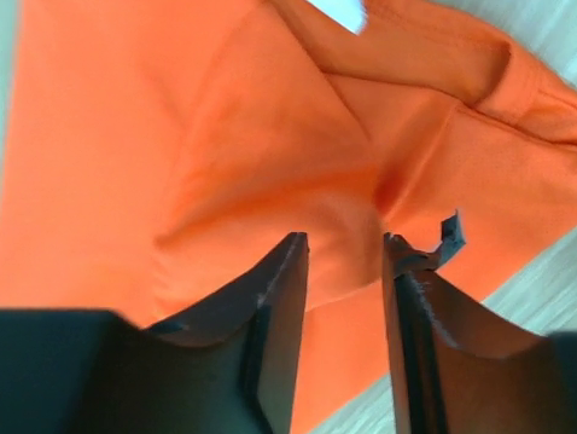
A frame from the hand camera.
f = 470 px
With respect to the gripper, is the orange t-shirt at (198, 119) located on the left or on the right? left
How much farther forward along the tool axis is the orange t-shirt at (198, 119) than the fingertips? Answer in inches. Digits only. 2.7
